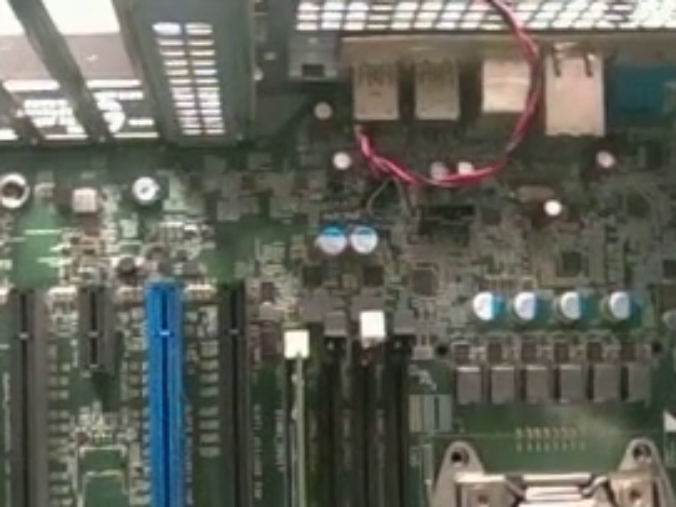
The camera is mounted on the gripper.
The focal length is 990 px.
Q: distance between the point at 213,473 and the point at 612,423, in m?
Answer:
0.123 m
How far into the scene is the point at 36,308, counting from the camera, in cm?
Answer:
28.4 cm
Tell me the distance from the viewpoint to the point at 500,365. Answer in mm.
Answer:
297 mm
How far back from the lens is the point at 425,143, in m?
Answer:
0.310 m
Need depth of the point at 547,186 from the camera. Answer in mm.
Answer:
313 mm
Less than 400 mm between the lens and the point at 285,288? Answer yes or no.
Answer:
yes
